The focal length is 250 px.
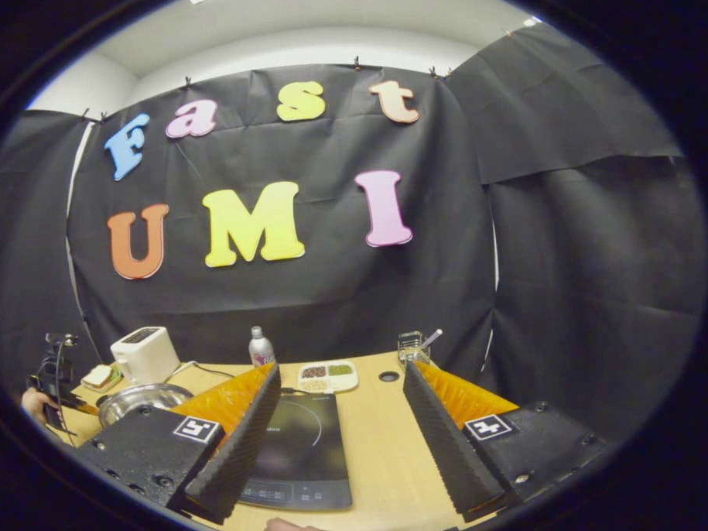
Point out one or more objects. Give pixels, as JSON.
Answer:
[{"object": "wire holder", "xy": [414, 347]}]

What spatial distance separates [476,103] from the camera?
749mm

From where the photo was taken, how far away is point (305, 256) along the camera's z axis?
32.95 inches

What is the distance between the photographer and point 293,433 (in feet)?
1.136

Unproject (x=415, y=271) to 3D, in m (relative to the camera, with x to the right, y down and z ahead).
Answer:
(0.222, 0.023, 0.871)

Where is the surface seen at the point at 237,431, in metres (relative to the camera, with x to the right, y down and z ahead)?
(-0.044, 0.074, 0.067)

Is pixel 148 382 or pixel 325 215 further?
pixel 325 215

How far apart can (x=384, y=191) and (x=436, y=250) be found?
30.2cm

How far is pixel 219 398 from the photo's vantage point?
0.092 m

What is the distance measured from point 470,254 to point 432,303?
0.251 m

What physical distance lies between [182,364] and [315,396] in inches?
22.19

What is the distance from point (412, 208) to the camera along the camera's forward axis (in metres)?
0.846

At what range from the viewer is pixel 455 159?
33.31 inches

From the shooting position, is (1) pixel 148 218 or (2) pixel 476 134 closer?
(1) pixel 148 218

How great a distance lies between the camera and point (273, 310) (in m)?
0.819

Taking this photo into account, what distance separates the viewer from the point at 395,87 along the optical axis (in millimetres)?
854

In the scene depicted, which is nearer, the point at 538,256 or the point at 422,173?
the point at 538,256

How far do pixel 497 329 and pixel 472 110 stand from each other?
3.466ft
